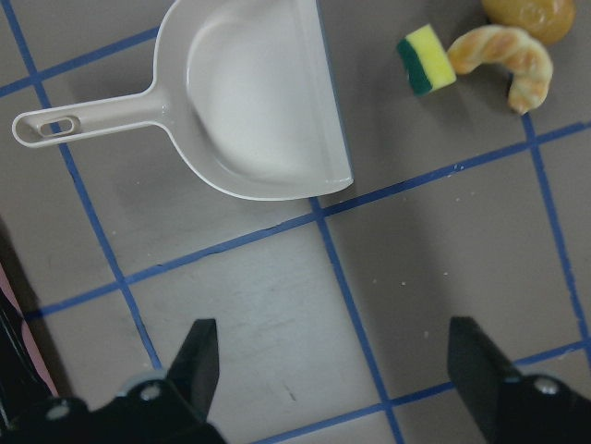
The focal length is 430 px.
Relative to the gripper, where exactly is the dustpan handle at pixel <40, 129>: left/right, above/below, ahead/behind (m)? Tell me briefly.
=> The dustpan handle at pixel <40, 129> is 0.253 m left, 0.072 m up and 0.241 m forward.
